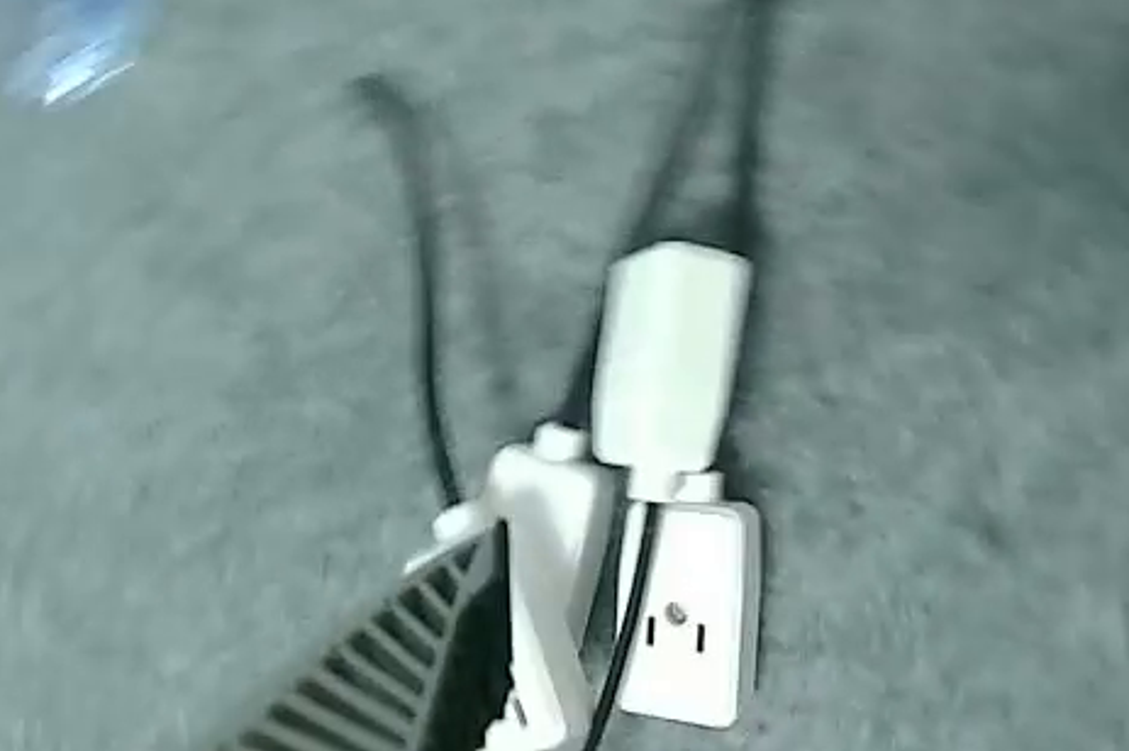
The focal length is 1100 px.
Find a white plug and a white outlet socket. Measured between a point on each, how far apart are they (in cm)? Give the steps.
White plug: at (674, 352), depth: about 23.1 cm
White outlet socket: at (693, 615), depth: about 23.8 cm
Offset across the image: about 5.7 cm
Depth offset = 23.8 - 23.1 = 0.7 cm
Straight-line distance = sqrt(offset across the image^2 + depth offset^2) = sqrt(5.7^2 + 0.7^2) = 5.7 cm
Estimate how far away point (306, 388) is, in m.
0.298
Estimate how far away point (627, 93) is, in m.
0.260
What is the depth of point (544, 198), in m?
0.270
